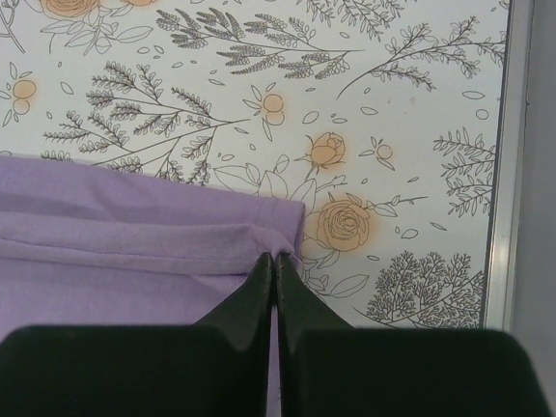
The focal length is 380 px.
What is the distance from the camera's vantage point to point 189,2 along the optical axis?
212 mm

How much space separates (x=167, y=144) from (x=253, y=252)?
7.5cm

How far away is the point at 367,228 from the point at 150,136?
0.407ft

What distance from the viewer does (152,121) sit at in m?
0.204

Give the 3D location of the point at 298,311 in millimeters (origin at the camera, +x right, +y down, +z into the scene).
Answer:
(5, 24, 88)

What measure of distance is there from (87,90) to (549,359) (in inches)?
10.89

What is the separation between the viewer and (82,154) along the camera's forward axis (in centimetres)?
20.3

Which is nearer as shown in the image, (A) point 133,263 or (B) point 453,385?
(B) point 453,385

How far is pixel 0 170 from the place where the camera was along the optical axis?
201mm

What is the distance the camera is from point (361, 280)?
18.9 cm

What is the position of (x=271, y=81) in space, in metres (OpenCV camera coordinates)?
(-0.003, -0.068, 0.204)

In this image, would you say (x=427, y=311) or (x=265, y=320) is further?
(x=427, y=311)

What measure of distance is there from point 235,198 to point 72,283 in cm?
9.4

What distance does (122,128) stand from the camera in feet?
0.669

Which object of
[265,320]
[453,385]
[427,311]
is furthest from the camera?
[427,311]

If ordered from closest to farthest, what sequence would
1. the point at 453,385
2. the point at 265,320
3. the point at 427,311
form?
the point at 453,385
the point at 265,320
the point at 427,311

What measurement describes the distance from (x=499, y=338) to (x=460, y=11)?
8.81 inches

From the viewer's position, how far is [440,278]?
18.8 centimetres

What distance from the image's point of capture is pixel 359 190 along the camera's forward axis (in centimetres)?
19.5

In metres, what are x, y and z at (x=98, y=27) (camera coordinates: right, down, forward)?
(-0.100, -0.102, 0.212)

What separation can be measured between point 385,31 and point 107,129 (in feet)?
0.523

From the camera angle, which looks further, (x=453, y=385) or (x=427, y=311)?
(x=427, y=311)

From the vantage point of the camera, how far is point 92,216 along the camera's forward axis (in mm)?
195
